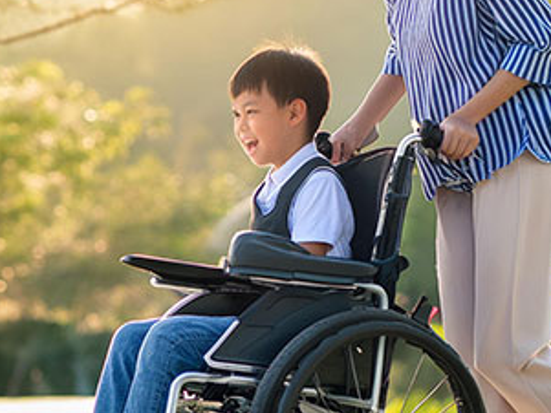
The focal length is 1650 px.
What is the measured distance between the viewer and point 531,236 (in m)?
3.86

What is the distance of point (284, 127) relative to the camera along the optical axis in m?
3.88

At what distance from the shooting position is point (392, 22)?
4.22 metres

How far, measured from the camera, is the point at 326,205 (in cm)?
366

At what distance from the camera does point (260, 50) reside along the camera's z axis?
3974mm

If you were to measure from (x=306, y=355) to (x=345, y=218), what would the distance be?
1.57 ft

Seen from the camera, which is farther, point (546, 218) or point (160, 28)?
point (160, 28)

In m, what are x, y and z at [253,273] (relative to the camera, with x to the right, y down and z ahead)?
(-0.04, 0.14, 3.37)

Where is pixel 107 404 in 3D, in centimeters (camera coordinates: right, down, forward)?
(-36, 42, 353)

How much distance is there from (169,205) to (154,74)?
102 feet

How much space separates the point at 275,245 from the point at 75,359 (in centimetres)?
2453

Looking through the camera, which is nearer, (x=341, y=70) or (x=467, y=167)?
(x=467, y=167)

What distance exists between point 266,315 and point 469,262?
791mm

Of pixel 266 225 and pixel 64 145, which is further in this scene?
pixel 64 145

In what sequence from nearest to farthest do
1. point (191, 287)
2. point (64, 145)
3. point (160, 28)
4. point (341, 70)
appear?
1. point (191, 287)
2. point (64, 145)
3. point (341, 70)
4. point (160, 28)

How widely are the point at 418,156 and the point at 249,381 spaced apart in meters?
0.79

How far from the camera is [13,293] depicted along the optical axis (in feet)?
129

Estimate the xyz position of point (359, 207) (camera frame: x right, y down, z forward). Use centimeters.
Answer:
(19, 0, 377)

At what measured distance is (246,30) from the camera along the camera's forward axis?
6899 cm

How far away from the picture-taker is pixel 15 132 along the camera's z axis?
32.6m

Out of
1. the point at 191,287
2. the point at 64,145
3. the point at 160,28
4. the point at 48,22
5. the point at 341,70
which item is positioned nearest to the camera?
the point at 191,287

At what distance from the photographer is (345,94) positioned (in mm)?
60116

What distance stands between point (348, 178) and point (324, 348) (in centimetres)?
65
